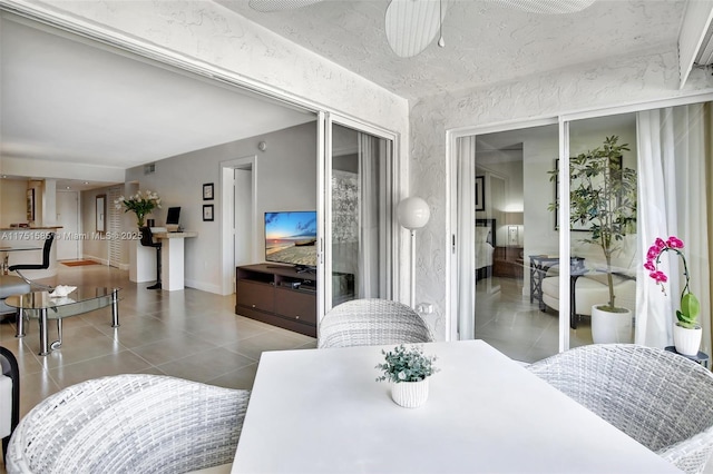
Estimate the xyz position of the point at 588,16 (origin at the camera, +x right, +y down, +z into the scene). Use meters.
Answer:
(1.40, -1.34, 2.06)

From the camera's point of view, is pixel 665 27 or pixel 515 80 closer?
pixel 665 27

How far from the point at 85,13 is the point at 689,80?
11.7ft

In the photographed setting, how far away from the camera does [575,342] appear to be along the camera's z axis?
2.86 m

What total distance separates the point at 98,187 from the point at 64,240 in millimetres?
2310

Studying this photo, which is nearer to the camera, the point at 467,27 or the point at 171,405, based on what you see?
the point at 171,405

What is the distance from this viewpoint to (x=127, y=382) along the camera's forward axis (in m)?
1.02

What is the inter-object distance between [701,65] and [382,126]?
2285 millimetres

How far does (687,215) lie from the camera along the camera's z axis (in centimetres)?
247

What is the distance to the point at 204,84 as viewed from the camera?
3.23 m

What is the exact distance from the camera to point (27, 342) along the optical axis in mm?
3508

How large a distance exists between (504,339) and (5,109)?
594cm

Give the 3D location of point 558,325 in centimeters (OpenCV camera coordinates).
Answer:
(173, 76, 292)

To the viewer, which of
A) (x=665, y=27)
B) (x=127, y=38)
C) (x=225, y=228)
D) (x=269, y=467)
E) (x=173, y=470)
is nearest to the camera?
(x=269, y=467)

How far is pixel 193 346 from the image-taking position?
138 inches

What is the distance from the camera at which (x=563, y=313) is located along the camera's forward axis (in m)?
2.89

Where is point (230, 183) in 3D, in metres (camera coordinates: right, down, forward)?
(-2.14, -0.91, 5.76)

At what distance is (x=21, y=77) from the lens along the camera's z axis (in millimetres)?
3049

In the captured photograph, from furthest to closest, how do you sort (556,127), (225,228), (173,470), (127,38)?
(225,228) → (556,127) → (127,38) → (173,470)

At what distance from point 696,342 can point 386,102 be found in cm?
298

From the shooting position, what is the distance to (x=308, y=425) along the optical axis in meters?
0.89

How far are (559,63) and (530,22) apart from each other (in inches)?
28.5
